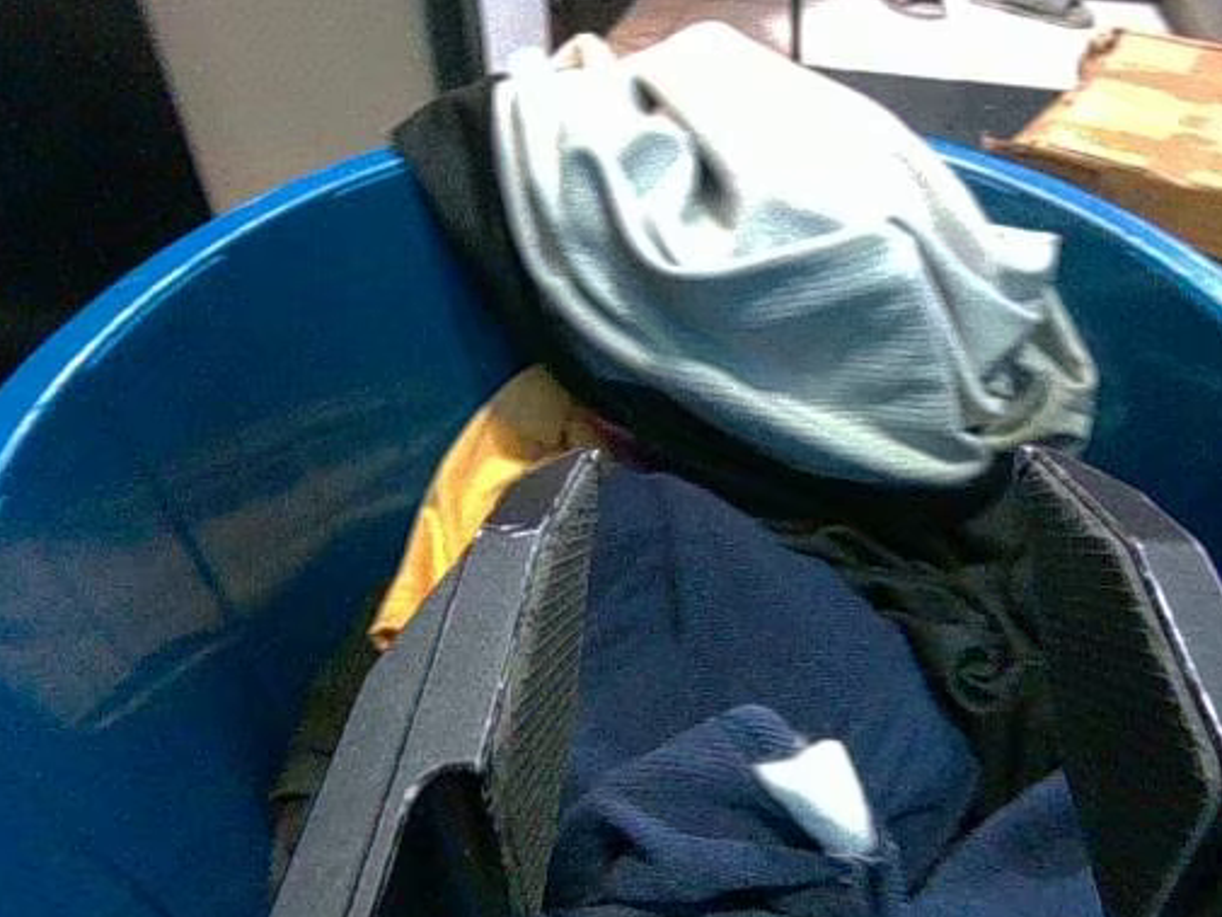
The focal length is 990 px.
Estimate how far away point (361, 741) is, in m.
0.07
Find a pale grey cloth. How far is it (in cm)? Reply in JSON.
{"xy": [748, 255], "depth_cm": 24.6}
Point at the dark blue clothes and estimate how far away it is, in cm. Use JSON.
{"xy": [736, 712], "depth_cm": 19.8}
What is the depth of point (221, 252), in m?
0.26
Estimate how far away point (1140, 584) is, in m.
0.08
